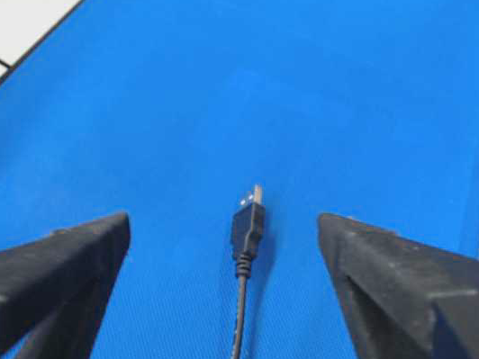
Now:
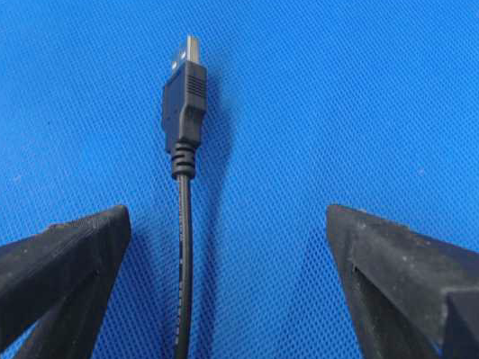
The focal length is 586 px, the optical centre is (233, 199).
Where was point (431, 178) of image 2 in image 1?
hidden
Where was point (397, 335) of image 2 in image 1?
on the gripper
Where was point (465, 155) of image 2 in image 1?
hidden
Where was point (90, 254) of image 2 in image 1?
on the gripper
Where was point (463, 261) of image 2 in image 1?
on the gripper
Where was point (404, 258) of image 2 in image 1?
on the gripper
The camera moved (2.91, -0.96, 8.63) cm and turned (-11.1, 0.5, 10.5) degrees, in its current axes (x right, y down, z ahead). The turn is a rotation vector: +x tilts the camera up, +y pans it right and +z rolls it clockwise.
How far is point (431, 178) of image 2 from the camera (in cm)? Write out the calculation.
In image 1: hidden, so can't triangulate
Depth: about 17.6 cm
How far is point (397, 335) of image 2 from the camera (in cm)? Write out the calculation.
In image 1: it moves with the camera, so can't triangulate
Depth: about 12.6 cm
